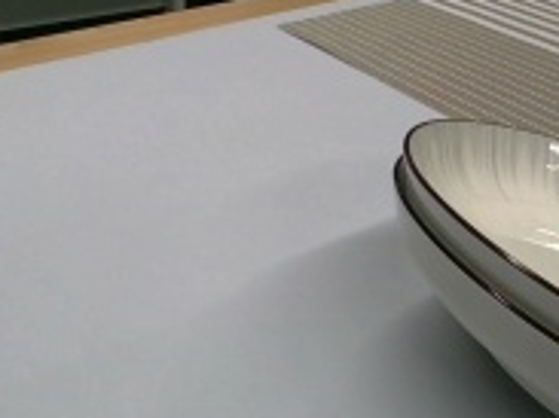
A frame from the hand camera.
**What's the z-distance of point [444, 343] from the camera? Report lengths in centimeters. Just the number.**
26.0

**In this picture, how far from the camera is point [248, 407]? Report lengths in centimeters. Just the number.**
22.5

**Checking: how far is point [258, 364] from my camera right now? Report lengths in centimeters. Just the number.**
24.2

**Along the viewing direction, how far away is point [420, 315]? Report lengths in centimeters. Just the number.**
27.1

